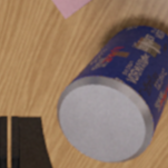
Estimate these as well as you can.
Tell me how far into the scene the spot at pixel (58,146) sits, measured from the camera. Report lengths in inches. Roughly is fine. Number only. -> 17
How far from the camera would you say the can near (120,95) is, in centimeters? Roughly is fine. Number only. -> 24
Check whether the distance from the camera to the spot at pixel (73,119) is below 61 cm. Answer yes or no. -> yes
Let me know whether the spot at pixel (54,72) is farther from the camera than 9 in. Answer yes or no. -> yes
